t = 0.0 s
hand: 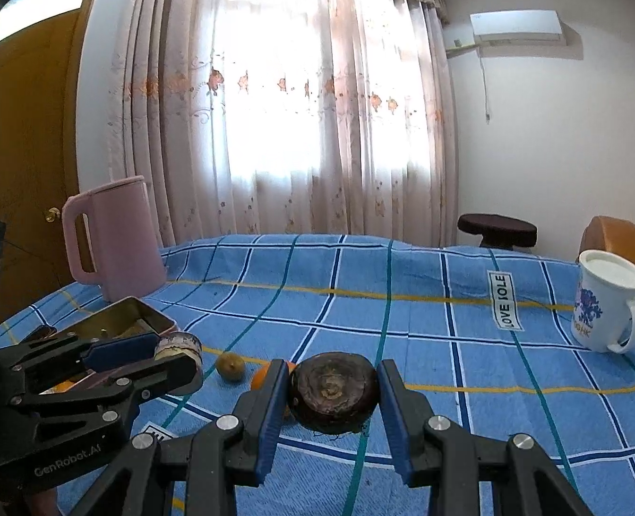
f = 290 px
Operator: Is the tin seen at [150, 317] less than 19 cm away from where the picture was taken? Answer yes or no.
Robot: no
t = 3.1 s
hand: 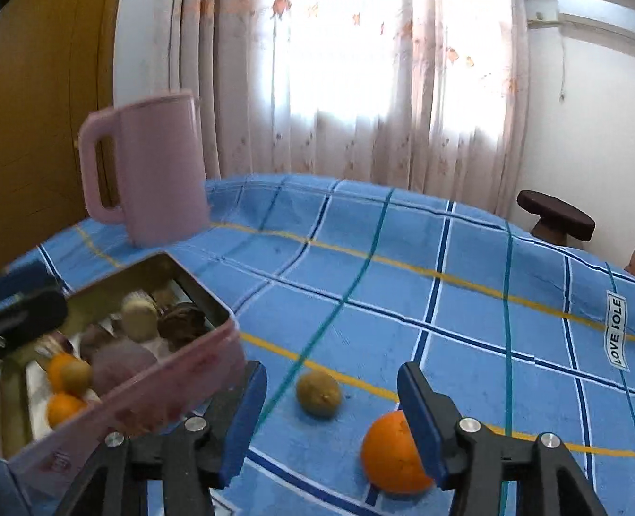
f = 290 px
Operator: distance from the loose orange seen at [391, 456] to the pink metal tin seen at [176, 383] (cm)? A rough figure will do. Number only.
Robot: 13
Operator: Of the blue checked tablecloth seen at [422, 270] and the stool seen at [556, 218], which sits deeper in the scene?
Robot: stool
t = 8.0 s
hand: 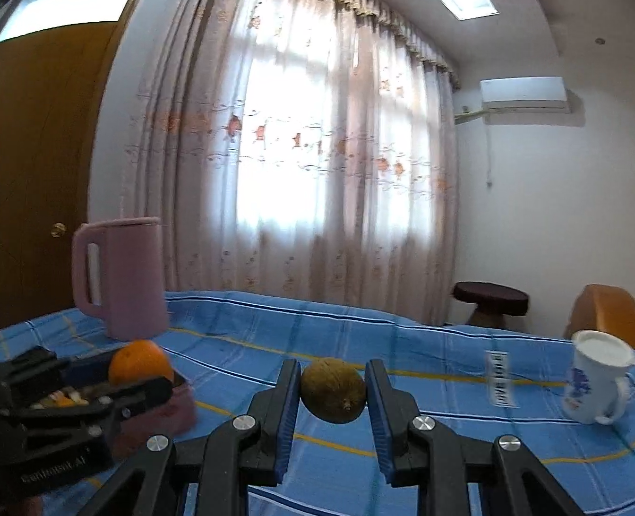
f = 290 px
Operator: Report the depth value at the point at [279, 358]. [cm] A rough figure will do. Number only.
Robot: 40
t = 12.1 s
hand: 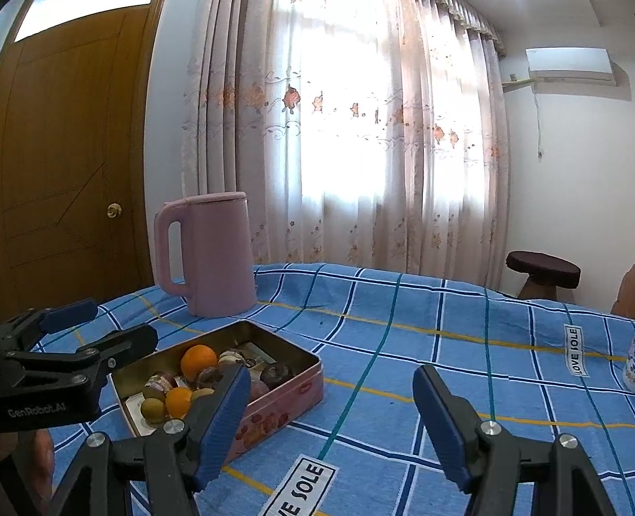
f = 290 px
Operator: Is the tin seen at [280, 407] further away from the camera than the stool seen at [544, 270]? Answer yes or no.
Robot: no
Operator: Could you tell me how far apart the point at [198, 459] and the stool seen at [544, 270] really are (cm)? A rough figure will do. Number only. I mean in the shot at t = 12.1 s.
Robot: 212
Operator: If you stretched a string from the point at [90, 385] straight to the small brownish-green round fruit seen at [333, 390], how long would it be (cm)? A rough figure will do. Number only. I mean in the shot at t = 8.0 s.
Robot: 17
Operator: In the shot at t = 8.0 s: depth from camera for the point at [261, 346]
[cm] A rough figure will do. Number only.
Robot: 43
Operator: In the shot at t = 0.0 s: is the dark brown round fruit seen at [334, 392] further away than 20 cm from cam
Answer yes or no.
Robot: no
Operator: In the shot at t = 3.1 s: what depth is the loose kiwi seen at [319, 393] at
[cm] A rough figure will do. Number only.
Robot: 15
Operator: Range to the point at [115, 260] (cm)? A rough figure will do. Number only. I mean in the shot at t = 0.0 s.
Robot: 43
